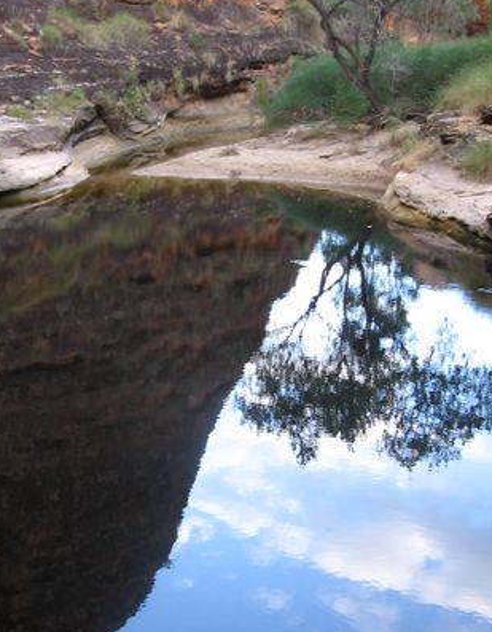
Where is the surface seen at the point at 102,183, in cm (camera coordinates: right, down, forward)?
(-291, -268, 1853)

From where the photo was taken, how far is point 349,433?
6.95 metres

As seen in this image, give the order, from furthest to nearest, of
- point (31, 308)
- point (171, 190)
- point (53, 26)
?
1. point (53, 26)
2. point (171, 190)
3. point (31, 308)

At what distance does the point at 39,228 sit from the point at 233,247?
9.71 ft

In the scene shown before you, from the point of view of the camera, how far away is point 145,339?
856 centimetres

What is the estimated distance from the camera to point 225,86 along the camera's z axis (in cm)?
2701

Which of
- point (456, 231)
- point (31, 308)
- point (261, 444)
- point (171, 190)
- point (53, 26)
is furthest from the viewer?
point (53, 26)

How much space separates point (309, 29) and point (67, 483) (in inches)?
1121

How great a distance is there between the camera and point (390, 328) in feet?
31.7

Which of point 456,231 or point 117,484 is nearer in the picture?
point 117,484

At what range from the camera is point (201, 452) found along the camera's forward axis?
6.49 m

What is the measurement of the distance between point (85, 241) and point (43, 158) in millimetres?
4398

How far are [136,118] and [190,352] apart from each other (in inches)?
592

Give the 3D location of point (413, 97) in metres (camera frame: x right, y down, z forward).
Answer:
(3.94, -5.15, 21.99)

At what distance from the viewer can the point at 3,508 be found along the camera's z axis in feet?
17.2

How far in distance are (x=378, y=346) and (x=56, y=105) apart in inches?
466

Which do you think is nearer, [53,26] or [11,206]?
[11,206]

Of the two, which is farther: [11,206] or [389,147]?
[389,147]

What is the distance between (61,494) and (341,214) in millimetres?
11710

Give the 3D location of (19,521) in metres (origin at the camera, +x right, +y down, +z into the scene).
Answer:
(-1.28, 1.16, 5.06)

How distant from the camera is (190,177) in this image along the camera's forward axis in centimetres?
1980

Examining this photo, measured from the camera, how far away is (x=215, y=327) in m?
9.53

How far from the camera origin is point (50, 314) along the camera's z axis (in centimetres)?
940
